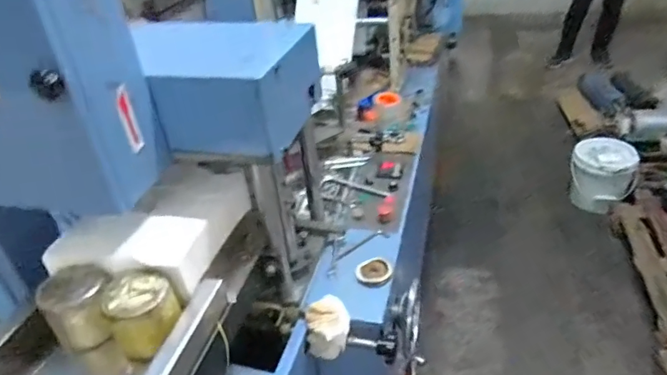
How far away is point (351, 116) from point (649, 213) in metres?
1.524

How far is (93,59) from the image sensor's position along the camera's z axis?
0.657m

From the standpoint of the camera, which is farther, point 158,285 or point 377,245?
point 377,245

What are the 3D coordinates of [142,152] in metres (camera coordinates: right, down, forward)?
(-0.300, -0.054, 0.763)

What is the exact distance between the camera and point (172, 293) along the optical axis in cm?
74.2

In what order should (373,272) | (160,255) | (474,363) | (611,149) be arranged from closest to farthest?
(160,255), (373,272), (474,363), (611,149)

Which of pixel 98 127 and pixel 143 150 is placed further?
pixel 143 150

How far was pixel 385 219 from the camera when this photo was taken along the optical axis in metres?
1.215

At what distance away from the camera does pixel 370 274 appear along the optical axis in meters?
1.029

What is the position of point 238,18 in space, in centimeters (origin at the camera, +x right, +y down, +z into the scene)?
(-37.3, -66.7, 192.0)

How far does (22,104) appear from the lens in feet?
2.139

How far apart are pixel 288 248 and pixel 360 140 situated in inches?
23.04

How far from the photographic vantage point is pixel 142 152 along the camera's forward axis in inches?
30.06

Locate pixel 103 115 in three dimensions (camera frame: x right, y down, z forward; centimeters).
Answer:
(-32.3, -10.0, 68.3)

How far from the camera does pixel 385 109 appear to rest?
165.4 cm

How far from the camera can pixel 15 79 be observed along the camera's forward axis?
0.626 metres

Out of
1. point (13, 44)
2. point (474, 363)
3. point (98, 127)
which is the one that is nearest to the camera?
point (13, 44)

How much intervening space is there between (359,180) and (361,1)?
30.41 inches

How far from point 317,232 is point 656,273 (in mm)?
1503

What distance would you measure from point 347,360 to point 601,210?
1.512 meters

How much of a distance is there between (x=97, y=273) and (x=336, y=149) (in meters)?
0.851

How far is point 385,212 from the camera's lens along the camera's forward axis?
48.18 inches

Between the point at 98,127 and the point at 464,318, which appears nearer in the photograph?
the point at 98,127
